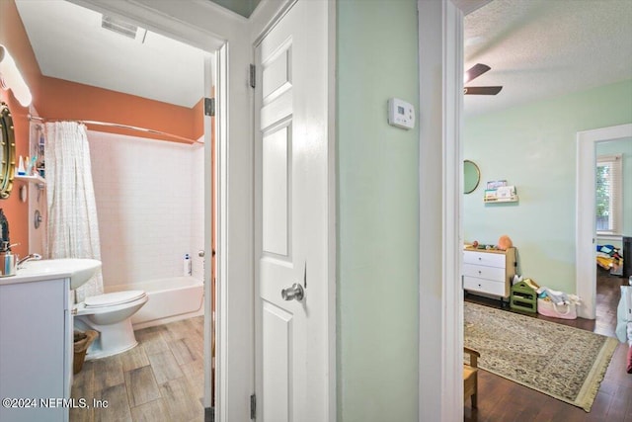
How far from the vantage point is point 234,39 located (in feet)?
4.20

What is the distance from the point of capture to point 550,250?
10.9 ft

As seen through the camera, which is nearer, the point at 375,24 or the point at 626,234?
the point at 375,24

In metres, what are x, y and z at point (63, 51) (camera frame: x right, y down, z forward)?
(-2.09, -1.32, 2.34)

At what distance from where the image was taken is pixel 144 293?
2.61 metres

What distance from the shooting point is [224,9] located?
124 cm

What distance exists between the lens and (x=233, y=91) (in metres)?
1.28

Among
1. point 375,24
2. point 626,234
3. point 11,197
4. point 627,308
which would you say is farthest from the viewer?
point 626,234

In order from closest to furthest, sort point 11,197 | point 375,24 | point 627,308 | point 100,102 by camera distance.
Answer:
point 375,24
point 11,197
point 627,308
point 100,102

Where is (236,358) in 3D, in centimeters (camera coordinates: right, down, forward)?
(-36, 66, 127)

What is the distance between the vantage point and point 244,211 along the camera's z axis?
4.28ft

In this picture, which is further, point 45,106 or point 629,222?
point 629,222

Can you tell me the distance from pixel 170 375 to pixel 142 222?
189 cm

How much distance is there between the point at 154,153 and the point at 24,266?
75.7 inches

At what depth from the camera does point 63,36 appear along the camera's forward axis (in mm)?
2129

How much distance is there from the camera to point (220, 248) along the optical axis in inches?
50.9

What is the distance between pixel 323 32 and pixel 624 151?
6555 mm

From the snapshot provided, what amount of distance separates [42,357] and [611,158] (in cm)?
768

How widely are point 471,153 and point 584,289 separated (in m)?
2.04

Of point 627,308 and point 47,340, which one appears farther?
point 627,308

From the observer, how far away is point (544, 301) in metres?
3.16

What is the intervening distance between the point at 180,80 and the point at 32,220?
179cm

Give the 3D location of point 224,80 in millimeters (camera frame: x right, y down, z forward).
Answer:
(-415, -592, 1281)
